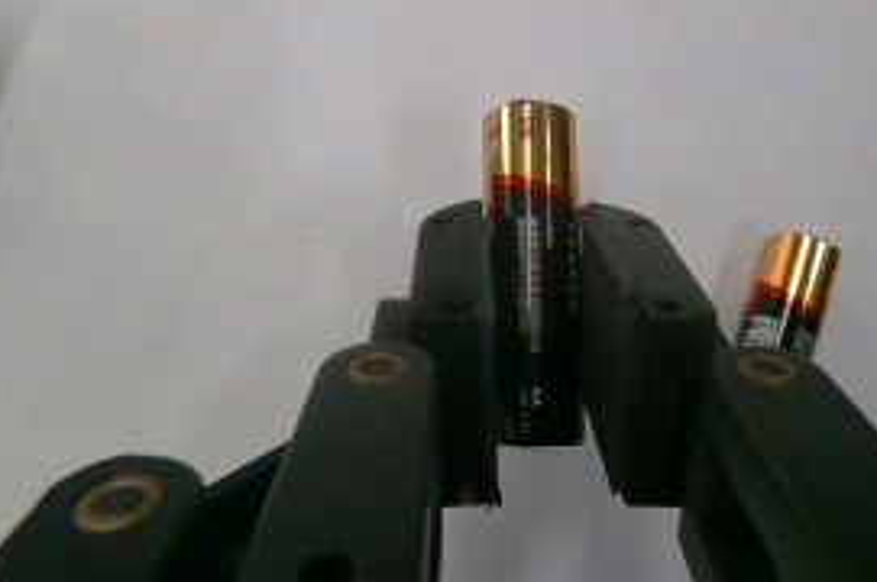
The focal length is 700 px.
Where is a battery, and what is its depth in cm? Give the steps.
Location: (529, 124)
Edges: (527, 101), (541, 443)
Apparent size = √((541 - 527)² + (443 - 101)²) = 342 px
Physical size ≈ 5.1 cm
Distance from the camera = focal length · physical size / apparent size = 700 · 5.1 / 342 = 10.4 cm
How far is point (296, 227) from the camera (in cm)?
13.4
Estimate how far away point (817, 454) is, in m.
0.06
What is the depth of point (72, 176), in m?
0.13
